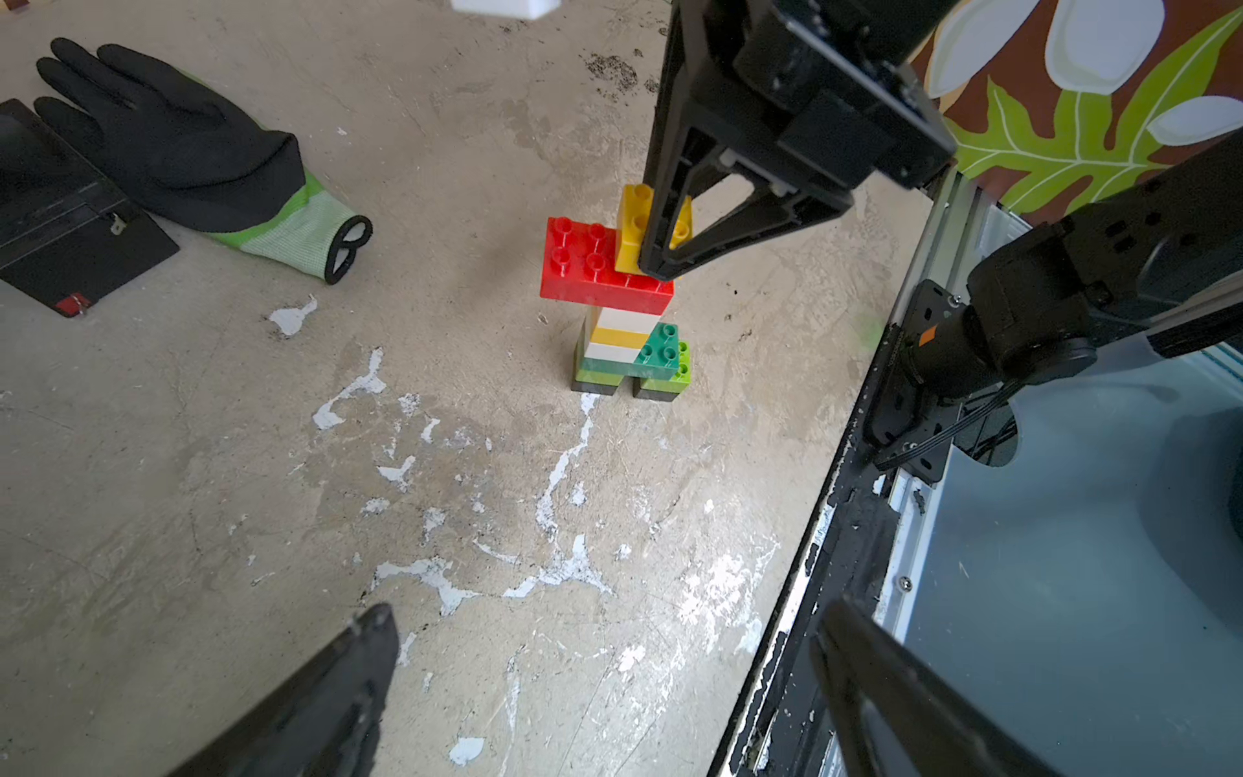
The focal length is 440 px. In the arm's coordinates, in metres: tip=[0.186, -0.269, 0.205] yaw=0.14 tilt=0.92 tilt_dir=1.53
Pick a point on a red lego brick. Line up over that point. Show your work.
Red lego brick: pixel (584, 279)
Where the gripper would land: (544, 606)
Offset right in the picture ~ -0.001 m
Offset up in the picture ~ 0.131 m
Picture right, in the arm's axes = (cos(yaw), sin(yaw)) = (cos(0.14), sin(0.14)) = (0.990, 0.140)
Picture up, in the arm's axes = (-sin(yaw), cos(yaw)) = (-0.140, 0.990)
Move = offset right * picture right + offset up * picture up = -0.001 * (0.990, 0.140) + 0.131 * (-0.140, 0.990) = (-0.019, 0.130) m
Goal = tip + move = (0.186, -0.269) + (-0.019, 0.130) = (0.167, -0.139) m
Length of the move = sqrt((-0.019)**2 + 0.130**2) = 0.131 m
Already lined up (within 0.02 m)? 0.131 >= 0.02, so no
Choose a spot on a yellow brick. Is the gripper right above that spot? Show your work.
Yellow brick: pixel (636, 195)
Where the gripper would land: (544, 606)
Offset right in the picture ~ 0.018 m
Offset up in the picture ~ 0.155 m
Picture right, in the arm's axes = (cos(yaw), sin(yaw)) = (cos(0.14), sin(0.14)) = (0.990, 0.140)
Picture up, in the arm's axes = (-sin(yaw), cos(yaw)) = (-0.140, 0.990)
Move = offset right * picture right + offset up * picture up = 0.018 * (0.990, 0.140) + 0.155 * (-0.140, 0.990) = (-0.004, 0.156) m
Goal = tip + move = (0.186, -0.269) + (-0.004, 0.156) = (0.182, -0.113) m
Length of the move = sqrt((-0.004)**2 + 0.156**2) = 0.156 m
Lined up (within 0.02 m)? 0.156 >= 0.02, so no
